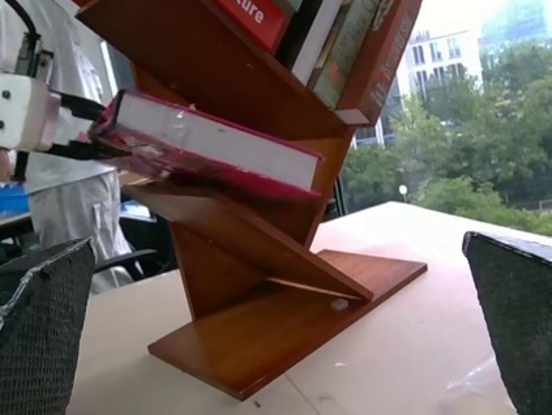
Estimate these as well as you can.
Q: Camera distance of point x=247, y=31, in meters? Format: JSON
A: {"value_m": 0.394}
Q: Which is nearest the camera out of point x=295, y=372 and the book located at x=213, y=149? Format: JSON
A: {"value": "book located at x=213, y=149"}
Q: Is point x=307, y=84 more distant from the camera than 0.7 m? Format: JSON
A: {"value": false}
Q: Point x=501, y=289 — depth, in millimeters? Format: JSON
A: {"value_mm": 92}
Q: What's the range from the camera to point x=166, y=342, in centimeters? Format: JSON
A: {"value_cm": 51.1}
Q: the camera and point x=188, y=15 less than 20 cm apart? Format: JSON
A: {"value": false}
